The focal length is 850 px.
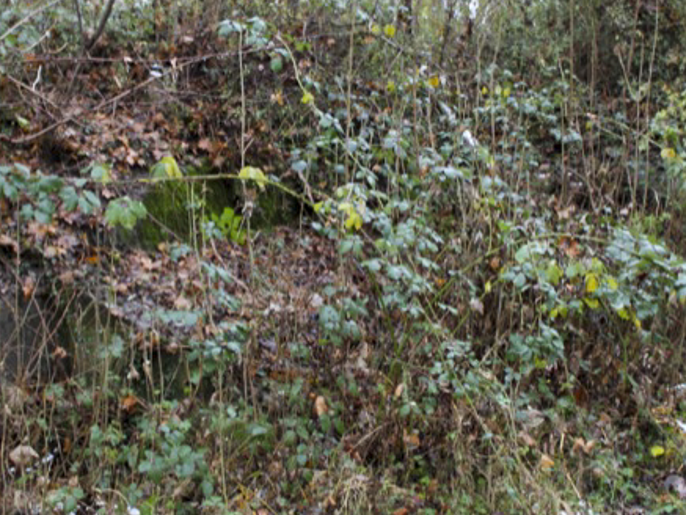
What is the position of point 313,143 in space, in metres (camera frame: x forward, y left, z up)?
(4.60, 0.16, 0.62)

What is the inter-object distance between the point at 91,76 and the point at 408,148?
9.22ft

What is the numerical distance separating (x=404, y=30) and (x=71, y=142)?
2.63 meters

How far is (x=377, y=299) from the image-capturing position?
467cm

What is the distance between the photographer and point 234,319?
4527 mm

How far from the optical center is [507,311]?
15.8 feet

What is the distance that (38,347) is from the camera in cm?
427

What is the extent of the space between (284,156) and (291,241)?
702 millimetres

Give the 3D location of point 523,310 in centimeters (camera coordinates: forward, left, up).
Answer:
(464, -99, -29)

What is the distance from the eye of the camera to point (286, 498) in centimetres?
404

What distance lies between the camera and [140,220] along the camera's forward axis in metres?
5.53

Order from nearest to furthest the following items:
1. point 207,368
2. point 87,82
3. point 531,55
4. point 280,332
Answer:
point 207,368 → point 280,332 → point 87,82 → point 531,55

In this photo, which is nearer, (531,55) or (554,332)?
(554,332)

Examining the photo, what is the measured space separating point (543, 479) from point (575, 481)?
0.24 metres

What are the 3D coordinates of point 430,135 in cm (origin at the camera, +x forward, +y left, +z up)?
(490, -51, 71)

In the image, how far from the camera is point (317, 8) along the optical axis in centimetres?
683

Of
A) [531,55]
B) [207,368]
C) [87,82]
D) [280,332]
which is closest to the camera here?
[207,368]

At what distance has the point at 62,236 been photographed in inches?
206

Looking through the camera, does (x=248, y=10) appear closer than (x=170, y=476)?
No

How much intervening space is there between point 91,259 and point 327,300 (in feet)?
5.14

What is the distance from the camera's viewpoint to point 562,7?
7893 millimetres

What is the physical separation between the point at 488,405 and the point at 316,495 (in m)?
1.02

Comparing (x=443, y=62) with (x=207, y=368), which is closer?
(x=207, y=368)
